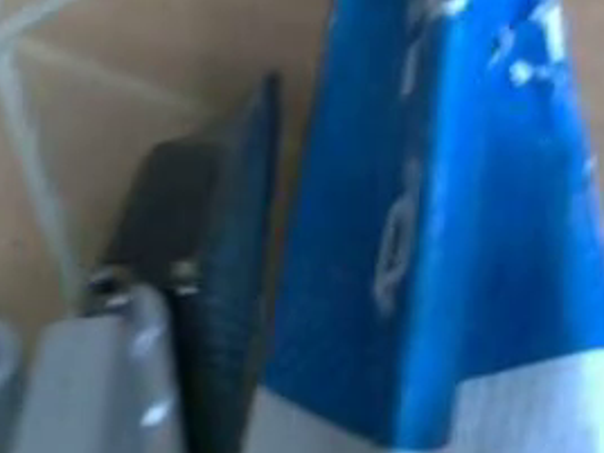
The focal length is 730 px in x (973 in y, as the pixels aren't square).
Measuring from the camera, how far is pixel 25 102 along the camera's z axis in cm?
16.2

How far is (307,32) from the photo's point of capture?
0.556 ft

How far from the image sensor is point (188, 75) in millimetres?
165

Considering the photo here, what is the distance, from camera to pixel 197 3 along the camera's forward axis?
16.8cm

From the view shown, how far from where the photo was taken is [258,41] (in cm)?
16.8

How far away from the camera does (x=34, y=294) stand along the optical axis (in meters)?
0.157

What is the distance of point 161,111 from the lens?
0.163m

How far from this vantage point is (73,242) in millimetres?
157

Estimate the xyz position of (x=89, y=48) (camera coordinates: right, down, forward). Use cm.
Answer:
(-4.7, -3.0, 16.5)

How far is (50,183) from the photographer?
0.521 ft

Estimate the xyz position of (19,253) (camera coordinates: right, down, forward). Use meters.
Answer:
(-0.057, 0.004, 0.155)
